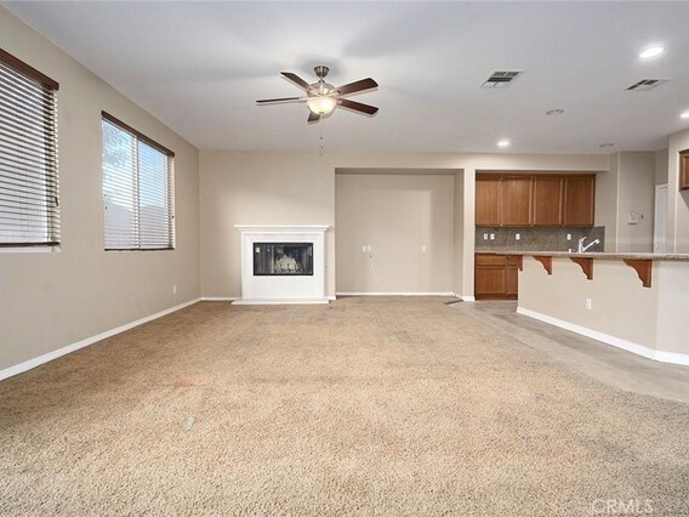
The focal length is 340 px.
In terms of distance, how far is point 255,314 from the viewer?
505 cm

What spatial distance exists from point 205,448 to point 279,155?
561cm

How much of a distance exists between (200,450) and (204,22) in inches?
120

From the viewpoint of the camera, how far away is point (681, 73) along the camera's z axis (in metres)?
3.54

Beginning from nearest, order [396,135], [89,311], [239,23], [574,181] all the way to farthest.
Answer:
[239,23], [89,311], [396,135], [574,181]

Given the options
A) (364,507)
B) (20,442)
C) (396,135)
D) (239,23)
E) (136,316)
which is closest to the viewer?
(364,507)

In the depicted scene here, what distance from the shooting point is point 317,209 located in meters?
6.48

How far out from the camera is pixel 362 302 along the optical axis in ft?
20.3

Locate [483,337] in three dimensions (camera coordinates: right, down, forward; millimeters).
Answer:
(1505, 862, 3740)

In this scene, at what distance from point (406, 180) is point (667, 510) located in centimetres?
639

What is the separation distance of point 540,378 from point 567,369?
390 millimetres

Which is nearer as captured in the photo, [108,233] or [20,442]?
[20,442]

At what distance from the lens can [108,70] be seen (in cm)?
349

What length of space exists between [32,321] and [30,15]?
2.43m

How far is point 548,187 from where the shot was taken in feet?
22.6

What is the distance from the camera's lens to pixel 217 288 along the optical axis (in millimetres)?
6468

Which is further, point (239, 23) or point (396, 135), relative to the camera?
point (396, 135)

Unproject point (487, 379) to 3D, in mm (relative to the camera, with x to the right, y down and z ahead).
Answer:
(1055, 895, 2556)

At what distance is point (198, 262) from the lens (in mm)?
6342

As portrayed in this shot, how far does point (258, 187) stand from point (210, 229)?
47.9 inches

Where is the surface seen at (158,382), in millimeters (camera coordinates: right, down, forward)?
(-1344, 895, 2445)

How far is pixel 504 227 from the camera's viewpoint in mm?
6971

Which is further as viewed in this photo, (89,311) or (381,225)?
(381,225)
